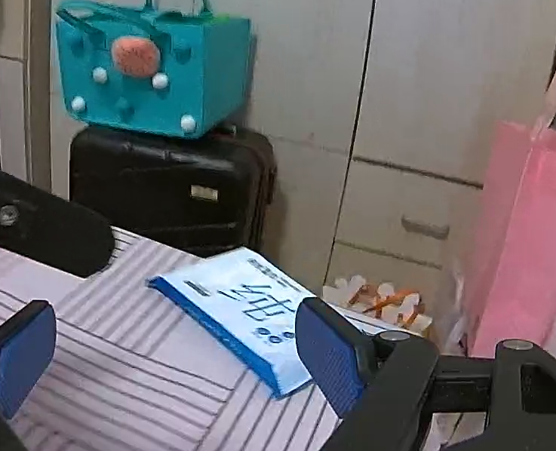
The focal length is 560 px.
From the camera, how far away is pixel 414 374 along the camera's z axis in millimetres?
90

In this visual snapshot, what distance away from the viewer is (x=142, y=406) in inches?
10.70

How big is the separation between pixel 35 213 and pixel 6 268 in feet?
0.85

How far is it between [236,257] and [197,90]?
0.57 m

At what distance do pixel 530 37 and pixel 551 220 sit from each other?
47.7cm

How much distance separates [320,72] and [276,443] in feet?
2.80

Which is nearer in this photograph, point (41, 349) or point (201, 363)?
point (41, 349)

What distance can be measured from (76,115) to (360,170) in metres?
0.55

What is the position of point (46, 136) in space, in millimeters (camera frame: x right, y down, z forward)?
(-597, -230, 1361)

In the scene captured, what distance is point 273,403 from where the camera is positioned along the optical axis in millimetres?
291

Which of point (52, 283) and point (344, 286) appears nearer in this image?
point (52, 283)

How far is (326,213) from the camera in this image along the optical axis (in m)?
1.14

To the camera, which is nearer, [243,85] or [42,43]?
[243,85]

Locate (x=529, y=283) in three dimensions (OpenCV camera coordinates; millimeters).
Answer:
(289, 69, 594)

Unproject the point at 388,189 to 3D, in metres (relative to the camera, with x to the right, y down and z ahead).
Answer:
(0.217, -0.067, 1.082)

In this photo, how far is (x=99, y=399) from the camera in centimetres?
26.9

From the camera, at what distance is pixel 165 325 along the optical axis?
1.094 feet

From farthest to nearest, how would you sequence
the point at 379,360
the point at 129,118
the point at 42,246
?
the point at 129,118
the point at 42,246
the point at 379,360

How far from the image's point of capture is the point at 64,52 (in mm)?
921

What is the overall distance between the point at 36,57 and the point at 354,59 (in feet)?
2.72

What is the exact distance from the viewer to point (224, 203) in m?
0.94

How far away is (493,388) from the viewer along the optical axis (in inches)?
3.22

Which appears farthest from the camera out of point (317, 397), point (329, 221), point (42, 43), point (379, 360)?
point (42, 43)
